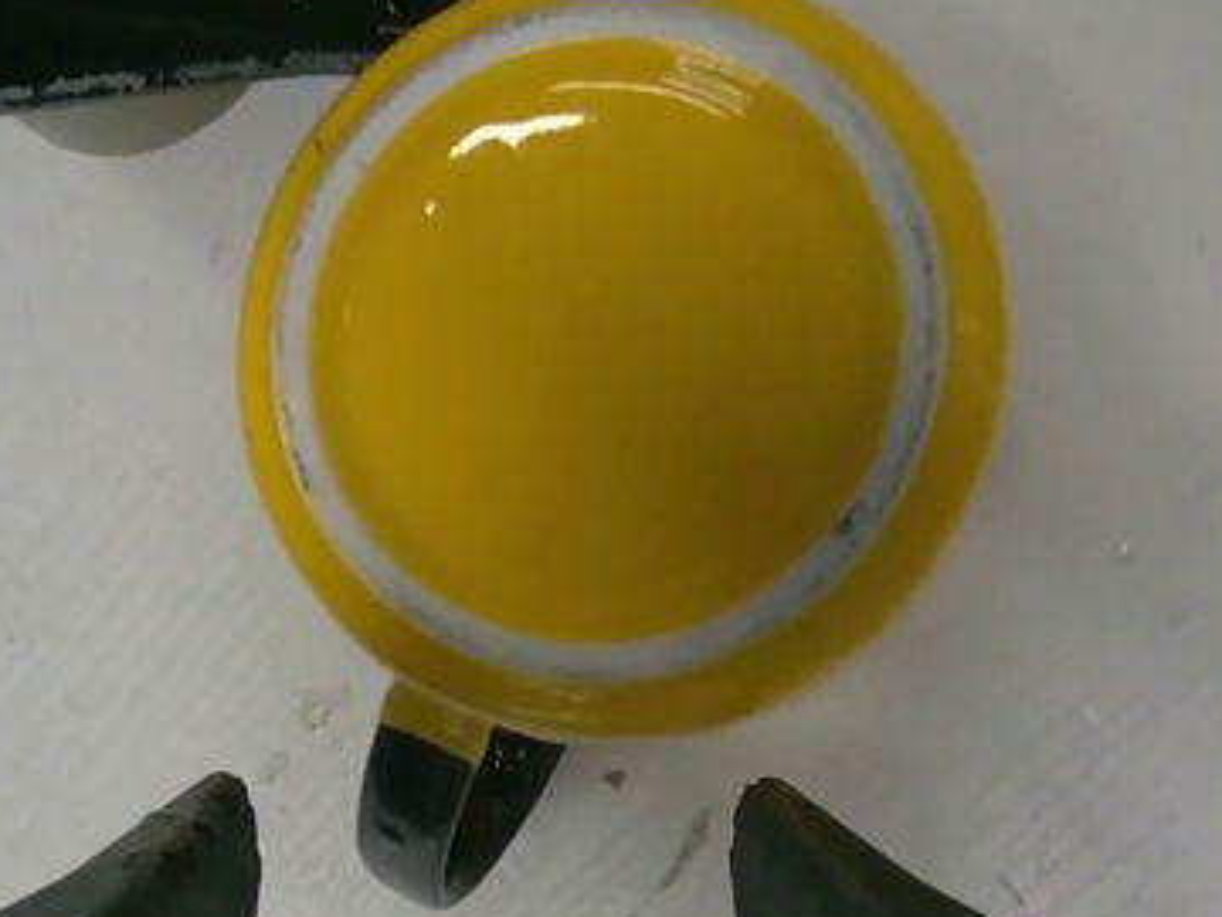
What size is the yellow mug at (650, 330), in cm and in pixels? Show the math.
True size ≈ 8.0 cm
Edge pixels: (289, 555), (953, 143)
Size in the image = √((953 − 289)² + (555 − 143)²) = 781 px
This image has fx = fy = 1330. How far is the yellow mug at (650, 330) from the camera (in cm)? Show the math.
Distance = focal length × true size ÷ size in the image = 1330 × 8.0 ÷ 781 = 13.6 cm
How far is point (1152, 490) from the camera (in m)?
0.201
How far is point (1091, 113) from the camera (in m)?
0.202
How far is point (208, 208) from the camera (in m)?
0.236
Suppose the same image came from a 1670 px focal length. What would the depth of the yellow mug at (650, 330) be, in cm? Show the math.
Distance = focal length × true size ÷ size in the image = 1670 × 8.0 ÷ 781 = 17.1 cm
